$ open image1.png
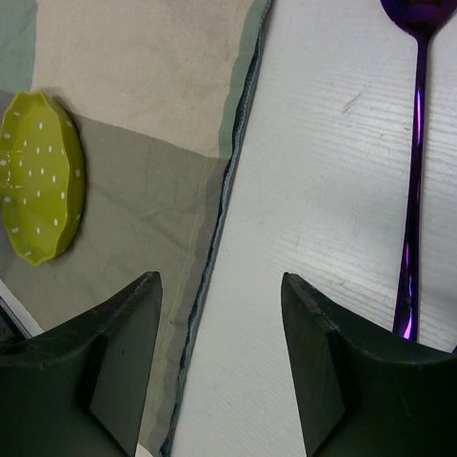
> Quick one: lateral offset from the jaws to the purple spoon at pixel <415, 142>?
9.3 cm to the right
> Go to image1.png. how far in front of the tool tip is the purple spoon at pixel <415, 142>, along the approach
6.5 cm
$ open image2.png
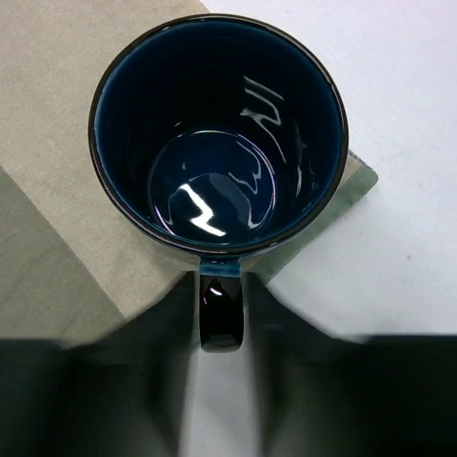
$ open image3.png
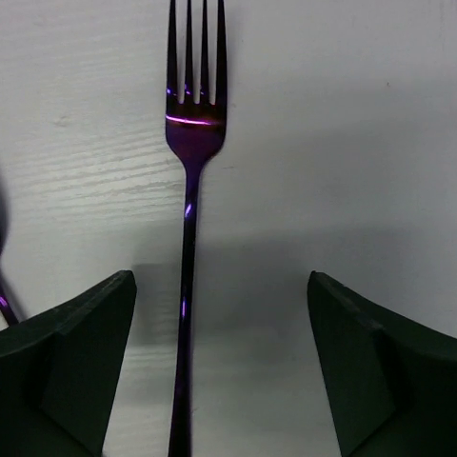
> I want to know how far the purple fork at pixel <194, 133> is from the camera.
14.8 cm
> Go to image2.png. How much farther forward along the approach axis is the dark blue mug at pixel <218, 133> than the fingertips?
7.4 cm
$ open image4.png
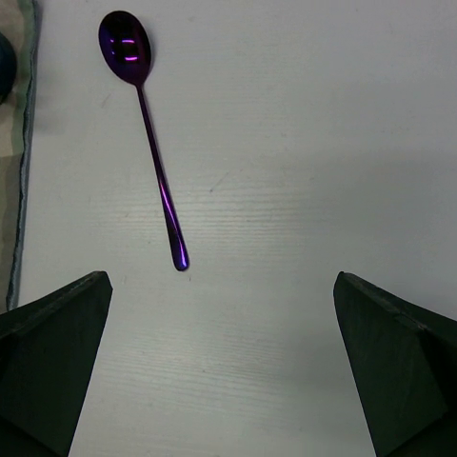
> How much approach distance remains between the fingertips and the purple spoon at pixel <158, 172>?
14.0 cm
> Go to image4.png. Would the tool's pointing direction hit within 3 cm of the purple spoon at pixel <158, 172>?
no
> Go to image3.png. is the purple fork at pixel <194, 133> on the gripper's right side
no
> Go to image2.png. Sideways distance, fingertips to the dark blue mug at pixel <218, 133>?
0.1 cm to the left
